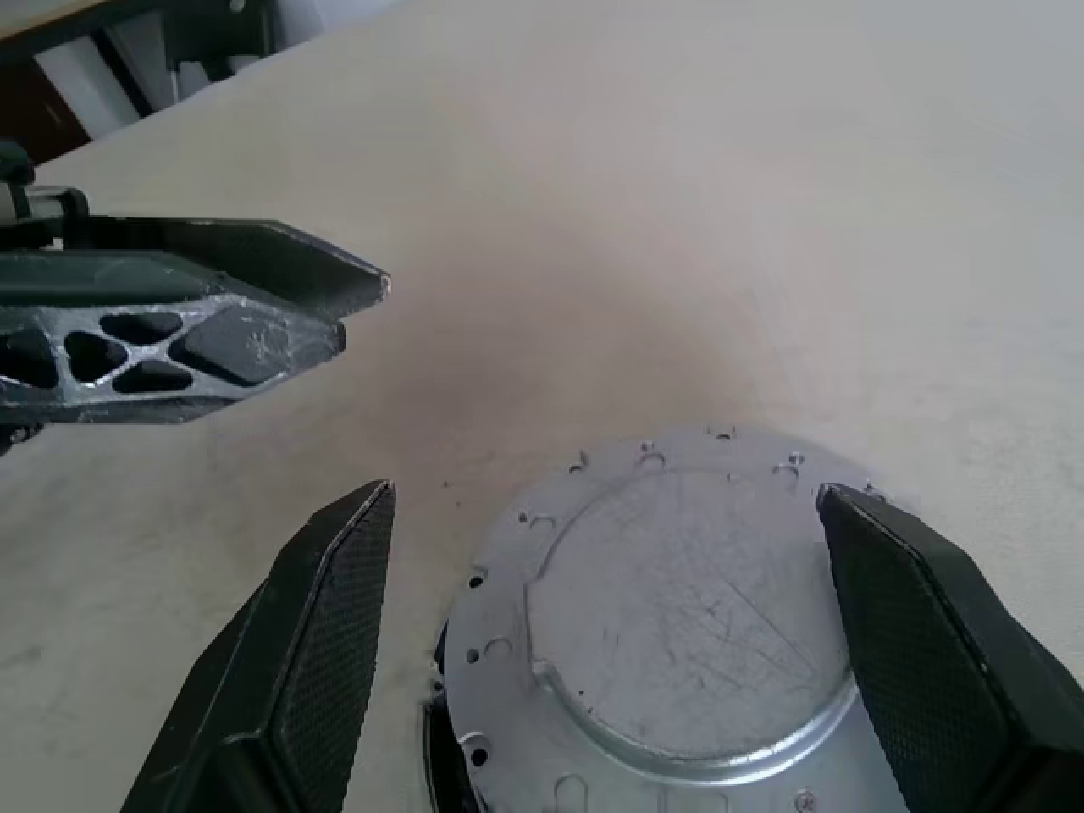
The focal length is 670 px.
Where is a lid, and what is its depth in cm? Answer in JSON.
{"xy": [678, 627], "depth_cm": 9.1}
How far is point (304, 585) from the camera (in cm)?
7.2
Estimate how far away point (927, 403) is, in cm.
15.4
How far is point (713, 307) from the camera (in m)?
0.194
